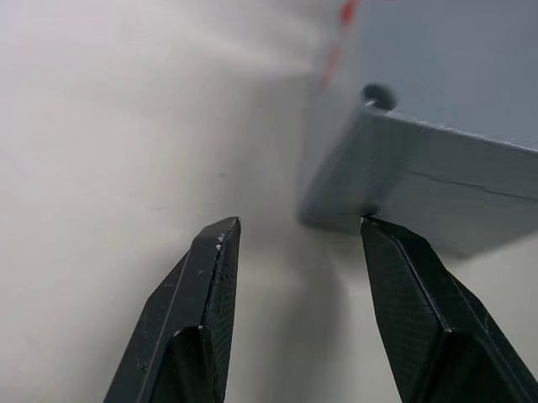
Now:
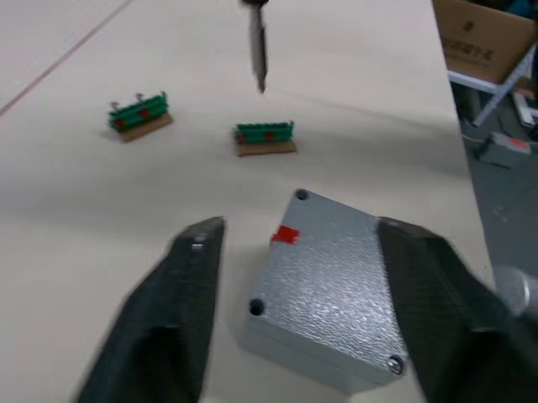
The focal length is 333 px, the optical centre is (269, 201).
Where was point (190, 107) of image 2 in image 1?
out of view
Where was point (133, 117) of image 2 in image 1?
out of view
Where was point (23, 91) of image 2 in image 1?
out of view
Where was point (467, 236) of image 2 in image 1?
out of view
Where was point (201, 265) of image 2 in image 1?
on the gripper
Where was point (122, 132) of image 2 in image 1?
out of view
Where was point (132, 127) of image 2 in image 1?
out of view
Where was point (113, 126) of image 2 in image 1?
out of view
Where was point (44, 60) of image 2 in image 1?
out of view
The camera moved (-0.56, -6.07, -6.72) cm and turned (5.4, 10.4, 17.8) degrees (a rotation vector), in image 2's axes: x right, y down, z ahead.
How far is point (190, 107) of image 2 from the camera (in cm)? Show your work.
In image 1: out of view, so can't triangulate
Estimated depth ~ 27.3 cm
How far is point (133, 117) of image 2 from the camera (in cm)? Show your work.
In image 1: out of view, so can't triangulate
Estimated depth ~ 24.1 cm
